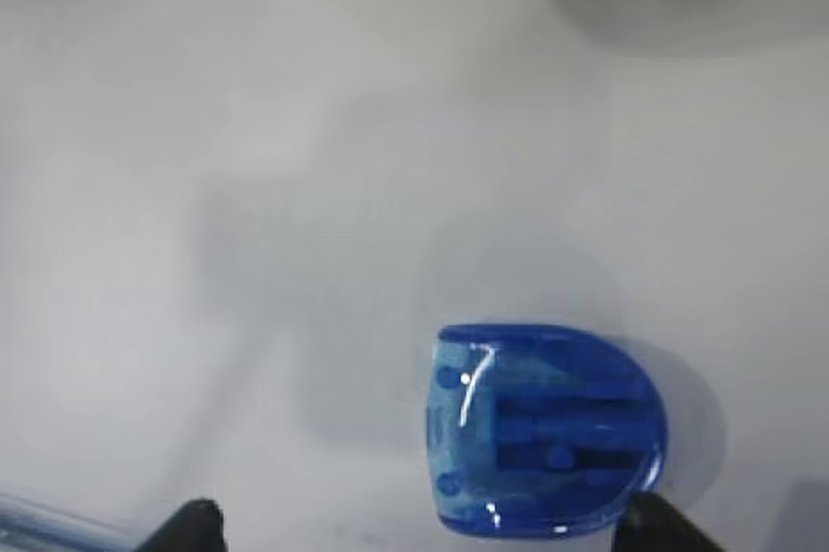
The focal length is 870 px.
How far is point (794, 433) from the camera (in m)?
0.161
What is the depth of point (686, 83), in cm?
16.2
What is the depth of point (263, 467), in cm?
17.1
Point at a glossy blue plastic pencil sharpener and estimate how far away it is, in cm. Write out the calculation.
Position in the image: (547, 426)
Edge pixels: (427, 431), (667, 431)
Apparent span = 667 - 427 = 240 px
Real span ≈ 4.1 cm
Distance = focal length · real span / apparent span = 870 · 4.1 / 240 = 14.9 cm
